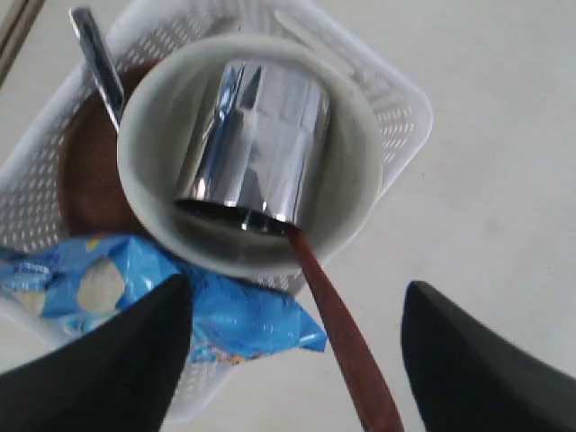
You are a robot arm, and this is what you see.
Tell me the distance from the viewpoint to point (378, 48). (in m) Looks like 0.303m.
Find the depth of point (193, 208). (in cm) The depth is 23.7cm.
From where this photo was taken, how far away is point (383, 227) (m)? Somewhere near 0.317m.
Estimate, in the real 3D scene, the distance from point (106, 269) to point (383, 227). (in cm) 20.0cm or so.
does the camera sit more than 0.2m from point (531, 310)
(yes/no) Yes
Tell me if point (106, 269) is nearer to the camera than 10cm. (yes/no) No
